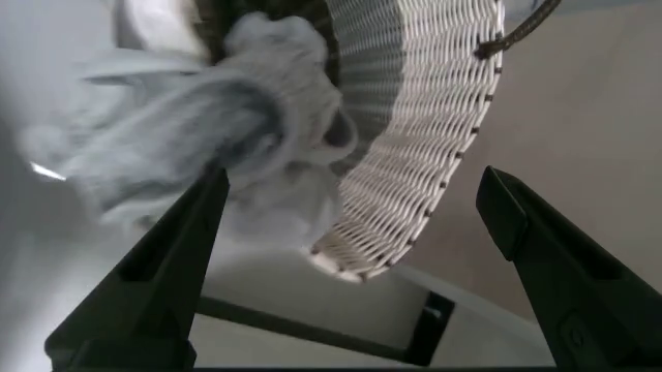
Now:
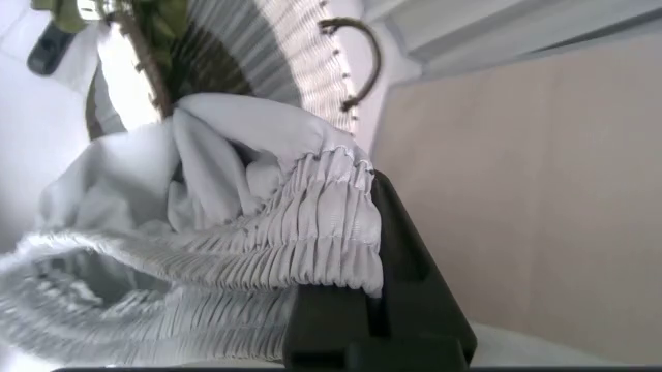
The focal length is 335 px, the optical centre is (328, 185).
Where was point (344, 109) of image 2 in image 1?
[483, 54]
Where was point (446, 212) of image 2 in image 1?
[550, 196]
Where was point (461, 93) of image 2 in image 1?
[594, 37]
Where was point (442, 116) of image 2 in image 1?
[559, 67]
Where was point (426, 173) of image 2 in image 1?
[527, 141]
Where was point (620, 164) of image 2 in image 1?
out of view
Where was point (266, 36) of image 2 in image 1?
out of view
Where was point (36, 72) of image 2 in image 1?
out of view
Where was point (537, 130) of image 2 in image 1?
out of view
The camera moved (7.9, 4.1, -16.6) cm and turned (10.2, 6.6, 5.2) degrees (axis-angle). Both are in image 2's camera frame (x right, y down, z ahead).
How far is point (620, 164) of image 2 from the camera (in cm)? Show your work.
In image 1: out of view, so can't triangulate
Depth ≈ 70.6 cm
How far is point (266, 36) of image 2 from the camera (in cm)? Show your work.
In image 1: out of view, so can't triangulate
Depth ≈ 61.2 cm
